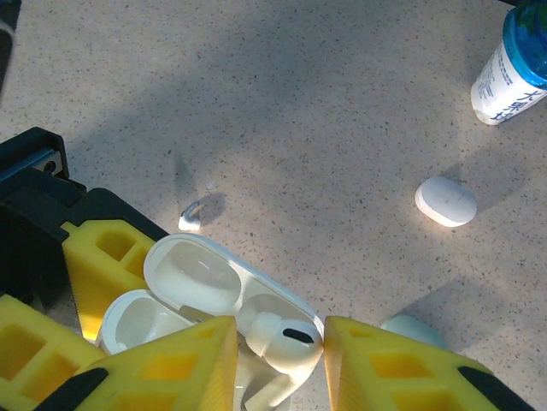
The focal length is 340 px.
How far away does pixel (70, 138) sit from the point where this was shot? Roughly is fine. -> 39 centimetres
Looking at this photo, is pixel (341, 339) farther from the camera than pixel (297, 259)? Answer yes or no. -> No
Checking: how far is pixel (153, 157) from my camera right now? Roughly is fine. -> 38 centimetres
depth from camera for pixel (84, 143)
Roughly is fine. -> 39 centimetres
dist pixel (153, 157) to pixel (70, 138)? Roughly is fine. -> 10 centimetres
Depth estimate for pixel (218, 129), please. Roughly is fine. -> 39 centimetres
